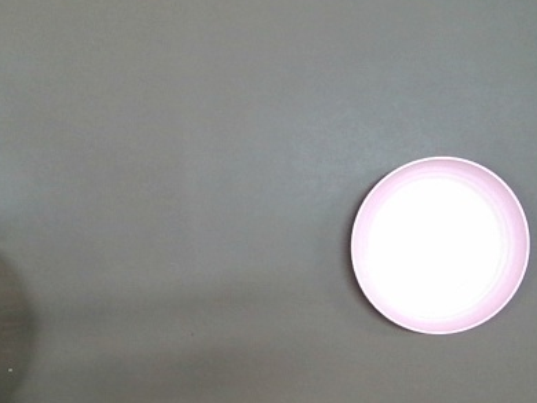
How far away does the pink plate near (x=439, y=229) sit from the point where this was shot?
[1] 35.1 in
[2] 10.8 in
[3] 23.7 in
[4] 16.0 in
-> 3
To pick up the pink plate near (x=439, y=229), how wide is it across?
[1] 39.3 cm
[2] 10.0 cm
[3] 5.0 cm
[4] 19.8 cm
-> 4
